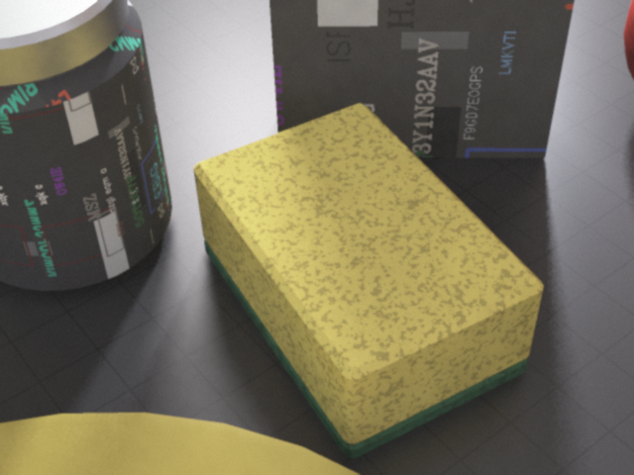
**Question:** Say whether the sponge at (366, 275) is located less than 400 mm from the camera that shot this.
**Answer:** yes

**Question:** In this image, is point (419, 193) over 700 mm away from the camera?
**Answer:** no

**Question:** Depth to point (445, 332), please. [millimeters]
**Answer:** About 254 mm from the camera.

**Question:** How far does point (407, 277) sit from the sponge at (366, 275) (millimeters)?
**Answer:** approx 11 mm

**Question:** Give the depth of point (507, 97) relative to the camera. [millimeters]
**Answer:** That's 339 mm.

**Question:** I want to know how far point (236, 293) is from point (292, 233). [millimeters]
**Answer:** Straight line: 42 mm.

